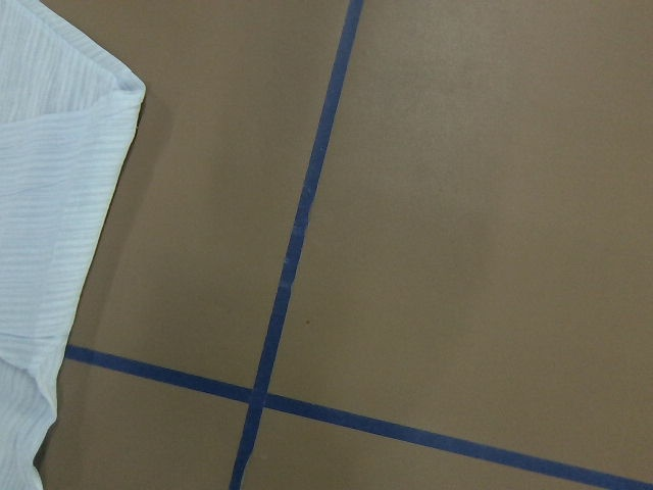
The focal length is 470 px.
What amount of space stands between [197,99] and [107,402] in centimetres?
22.0

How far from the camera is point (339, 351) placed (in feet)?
1.05

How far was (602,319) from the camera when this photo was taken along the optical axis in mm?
319

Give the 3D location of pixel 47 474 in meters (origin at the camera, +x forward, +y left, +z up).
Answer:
(0.318, 0.190, -0.156)

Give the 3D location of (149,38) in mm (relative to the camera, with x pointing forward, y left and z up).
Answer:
(344, 130, 150)

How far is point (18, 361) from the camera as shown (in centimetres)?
32.1

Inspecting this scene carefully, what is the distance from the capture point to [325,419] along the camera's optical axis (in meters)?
0.32

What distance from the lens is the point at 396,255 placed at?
326mm

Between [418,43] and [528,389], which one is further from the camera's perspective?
[418,43]

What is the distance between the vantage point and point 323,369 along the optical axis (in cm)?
32.0

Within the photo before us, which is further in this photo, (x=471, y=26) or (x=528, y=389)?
(x=471, y=26)

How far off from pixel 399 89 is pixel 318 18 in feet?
0.26

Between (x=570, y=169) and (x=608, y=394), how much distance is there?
0.505 ft

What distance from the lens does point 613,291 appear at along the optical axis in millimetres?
321

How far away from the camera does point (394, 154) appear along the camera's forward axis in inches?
13.08

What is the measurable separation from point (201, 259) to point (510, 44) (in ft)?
0.88

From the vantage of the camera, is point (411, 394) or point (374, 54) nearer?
point (411, 394)

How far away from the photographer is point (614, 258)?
1.058 ft

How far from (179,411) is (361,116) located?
0.24m

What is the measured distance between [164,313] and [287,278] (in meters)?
0.09

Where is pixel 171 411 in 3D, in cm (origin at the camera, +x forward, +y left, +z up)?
(31.9, 10.6, -11.4)
